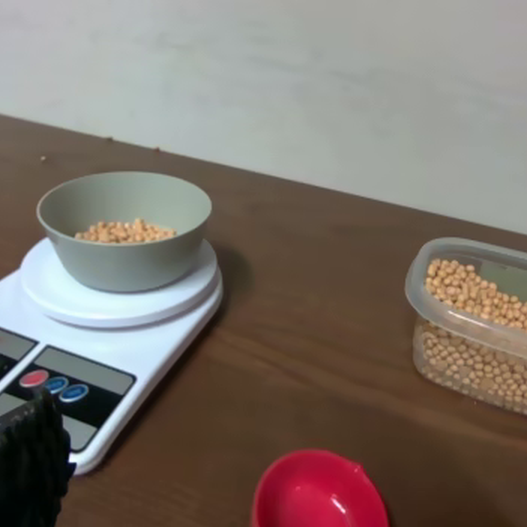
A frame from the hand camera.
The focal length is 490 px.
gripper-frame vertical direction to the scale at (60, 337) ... Down
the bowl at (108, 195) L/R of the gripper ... Left
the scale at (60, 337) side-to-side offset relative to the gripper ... 6.1 inches to the left
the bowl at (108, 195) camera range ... 15.3 inches
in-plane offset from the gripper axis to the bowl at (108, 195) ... 6.1 inches to the left, then 1.5 inches down
